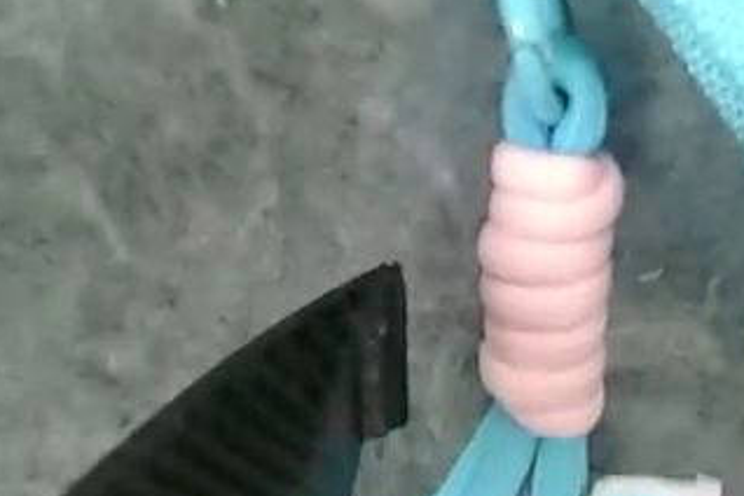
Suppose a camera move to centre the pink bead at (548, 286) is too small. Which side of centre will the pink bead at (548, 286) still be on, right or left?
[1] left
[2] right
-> 2
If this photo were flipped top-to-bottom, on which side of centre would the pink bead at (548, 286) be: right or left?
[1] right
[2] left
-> 1
